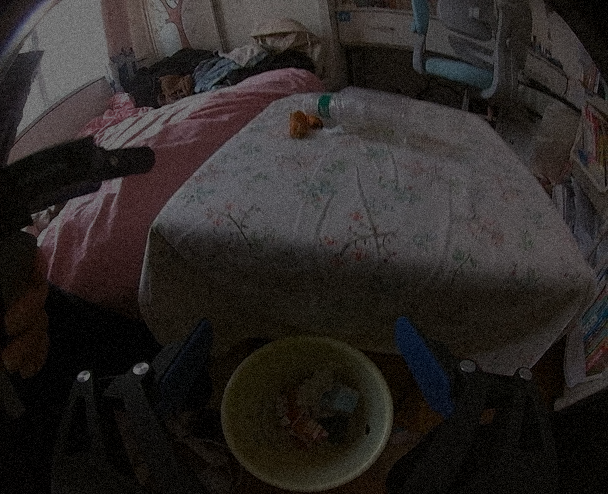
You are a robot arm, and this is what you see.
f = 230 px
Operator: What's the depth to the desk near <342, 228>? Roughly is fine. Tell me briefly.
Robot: Estimated at 18 cm.
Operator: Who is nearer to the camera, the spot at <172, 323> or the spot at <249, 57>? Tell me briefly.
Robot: The spot at <172, 323>, it seems.
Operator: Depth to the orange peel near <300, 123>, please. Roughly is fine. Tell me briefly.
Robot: 32 cm or so.
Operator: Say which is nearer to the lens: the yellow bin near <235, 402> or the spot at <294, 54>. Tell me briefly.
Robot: The yellow bin near <235, 402> sits closer.
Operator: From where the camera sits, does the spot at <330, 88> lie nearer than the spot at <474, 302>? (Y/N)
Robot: N
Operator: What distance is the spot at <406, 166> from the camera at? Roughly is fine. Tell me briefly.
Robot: Approximately 24 cm.
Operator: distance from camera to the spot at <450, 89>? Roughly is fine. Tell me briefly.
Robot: 99 cm.
